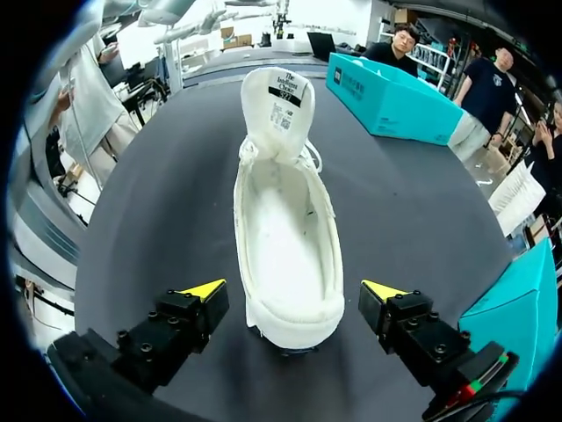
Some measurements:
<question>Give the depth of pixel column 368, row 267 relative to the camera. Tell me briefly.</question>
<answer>Looking through the camera, pixel column 368, row 267 is about 203mm away.</answer>
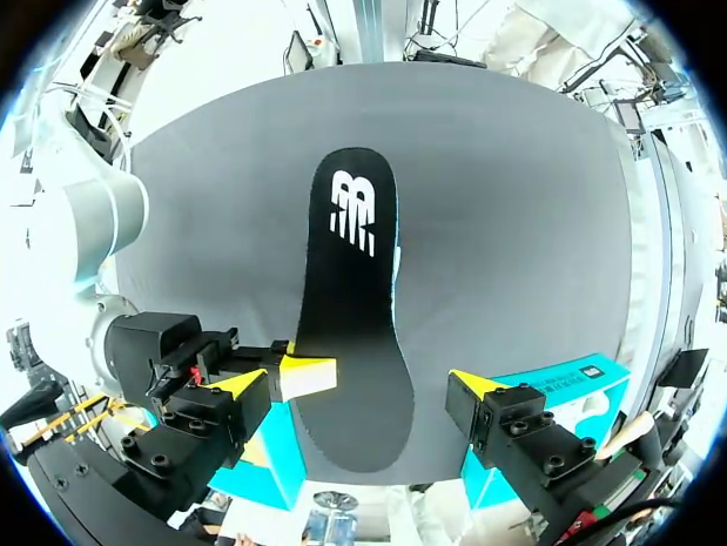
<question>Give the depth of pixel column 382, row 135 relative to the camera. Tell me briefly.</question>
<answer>Looking through the camera, pixel column 382, row 135 is about 392mm away.</answer>
